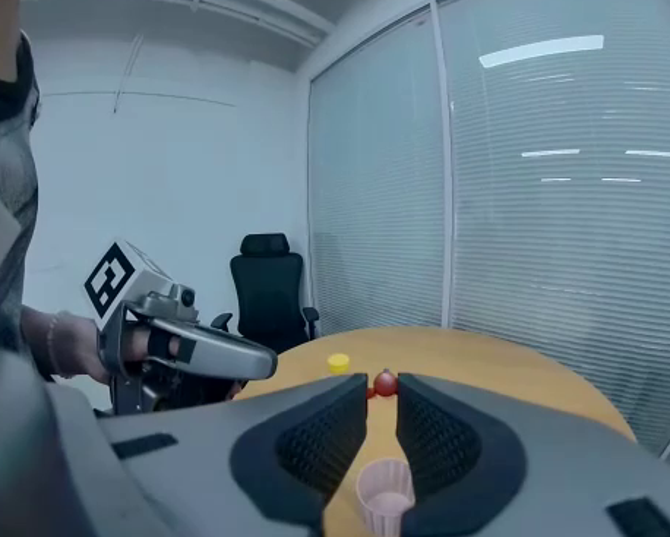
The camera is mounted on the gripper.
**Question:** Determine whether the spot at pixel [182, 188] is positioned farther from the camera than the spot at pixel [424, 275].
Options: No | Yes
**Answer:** Yes

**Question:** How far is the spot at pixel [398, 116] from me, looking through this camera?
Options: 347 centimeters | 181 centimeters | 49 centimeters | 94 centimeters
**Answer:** 94 centimeters

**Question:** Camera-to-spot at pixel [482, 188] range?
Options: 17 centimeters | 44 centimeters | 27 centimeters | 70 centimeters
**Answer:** 70 centimeters

